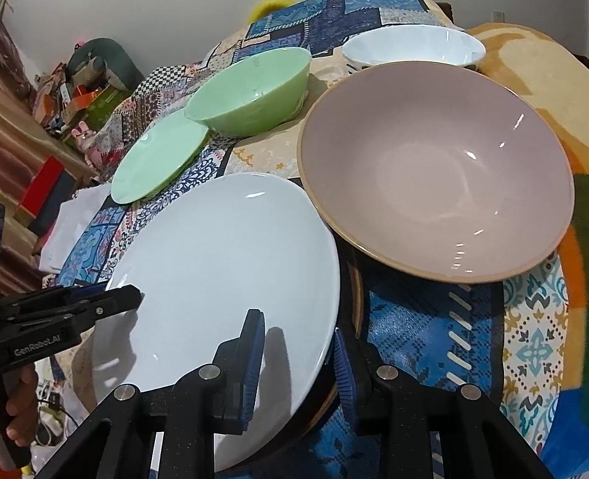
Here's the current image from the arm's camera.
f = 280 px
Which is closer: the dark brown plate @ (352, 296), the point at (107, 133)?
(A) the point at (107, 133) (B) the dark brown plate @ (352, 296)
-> B
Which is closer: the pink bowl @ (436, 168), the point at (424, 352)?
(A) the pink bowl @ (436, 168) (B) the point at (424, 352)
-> B
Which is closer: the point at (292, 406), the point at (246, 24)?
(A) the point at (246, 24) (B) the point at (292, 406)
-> B
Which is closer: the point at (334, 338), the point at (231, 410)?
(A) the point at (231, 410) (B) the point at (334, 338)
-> A
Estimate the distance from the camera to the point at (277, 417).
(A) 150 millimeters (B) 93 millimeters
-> B
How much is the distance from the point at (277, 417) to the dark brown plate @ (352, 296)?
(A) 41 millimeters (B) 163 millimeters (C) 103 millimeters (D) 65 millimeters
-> D
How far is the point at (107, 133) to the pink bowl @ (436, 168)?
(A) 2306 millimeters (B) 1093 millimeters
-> B
